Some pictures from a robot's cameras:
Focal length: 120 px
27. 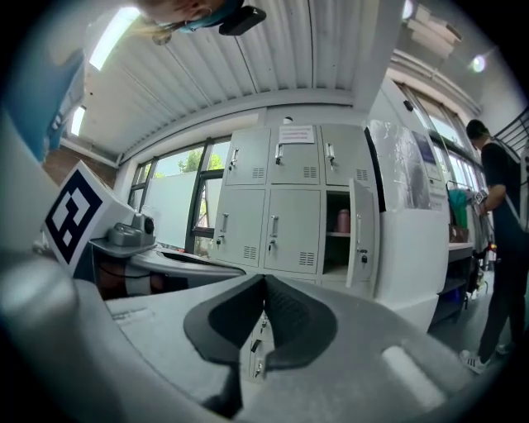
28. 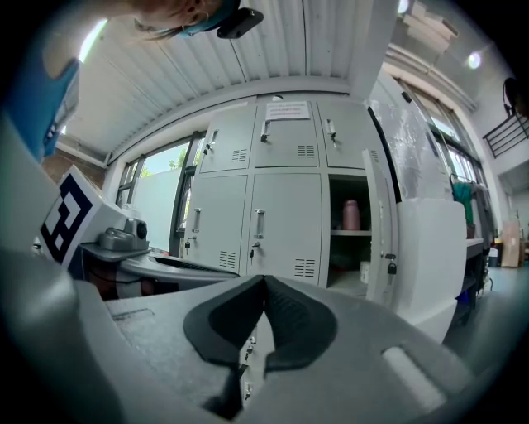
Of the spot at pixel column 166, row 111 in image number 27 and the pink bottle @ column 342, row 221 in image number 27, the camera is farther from the spot at pixel column 166, row 111 in image number 27.
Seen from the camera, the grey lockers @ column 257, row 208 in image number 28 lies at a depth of forty-eight centimetres.
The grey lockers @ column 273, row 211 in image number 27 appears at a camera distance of sixty-six centimetres.
